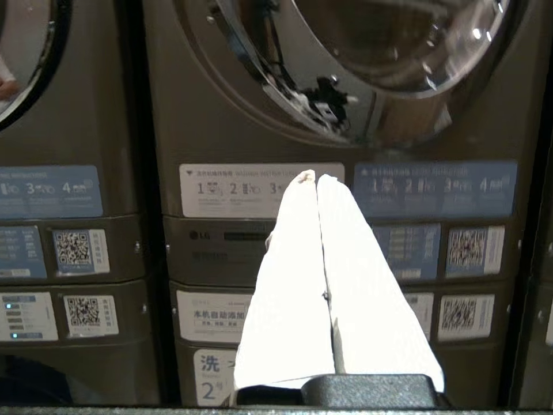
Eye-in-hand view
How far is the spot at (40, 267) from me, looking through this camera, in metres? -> 0.715 metres
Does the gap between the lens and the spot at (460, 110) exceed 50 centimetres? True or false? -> True
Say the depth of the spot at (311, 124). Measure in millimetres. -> 618 millimetres
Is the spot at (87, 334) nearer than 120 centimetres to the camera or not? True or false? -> True
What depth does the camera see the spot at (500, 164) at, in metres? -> 0.637 metres
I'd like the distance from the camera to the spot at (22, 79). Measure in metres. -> 0.631 metres
